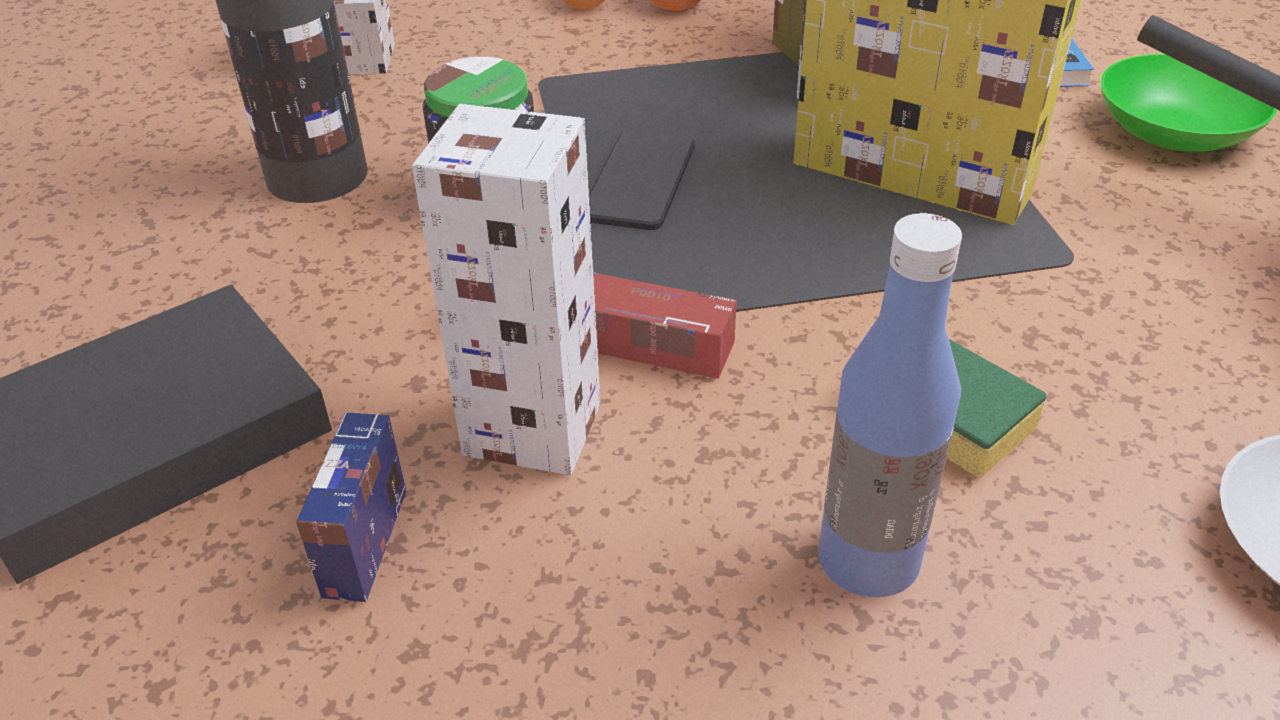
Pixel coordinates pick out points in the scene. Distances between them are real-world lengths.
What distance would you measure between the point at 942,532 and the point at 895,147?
1.228 ft

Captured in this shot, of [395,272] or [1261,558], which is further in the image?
[395,272]

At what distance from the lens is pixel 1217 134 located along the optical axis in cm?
94.6

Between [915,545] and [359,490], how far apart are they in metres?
0.31

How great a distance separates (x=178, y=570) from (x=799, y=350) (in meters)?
0.43

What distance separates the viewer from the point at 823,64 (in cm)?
92.0

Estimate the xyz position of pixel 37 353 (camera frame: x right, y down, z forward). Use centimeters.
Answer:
(-43.7, -0.5, 82.1)

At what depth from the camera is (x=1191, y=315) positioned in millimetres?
830

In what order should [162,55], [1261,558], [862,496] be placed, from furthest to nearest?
1. [162,55]
2. [1261,558]
3. [862,496]

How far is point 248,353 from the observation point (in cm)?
75.7

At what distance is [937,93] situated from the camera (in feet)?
2.90

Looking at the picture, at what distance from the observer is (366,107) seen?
1088 mm

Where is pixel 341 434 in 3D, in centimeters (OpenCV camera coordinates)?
(-17.3, 4.3, 65.6)

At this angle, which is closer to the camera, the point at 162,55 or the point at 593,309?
the point at 593,309

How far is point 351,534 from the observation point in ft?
2.02

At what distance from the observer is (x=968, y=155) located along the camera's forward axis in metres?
0.90

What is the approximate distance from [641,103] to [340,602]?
601 millimetres
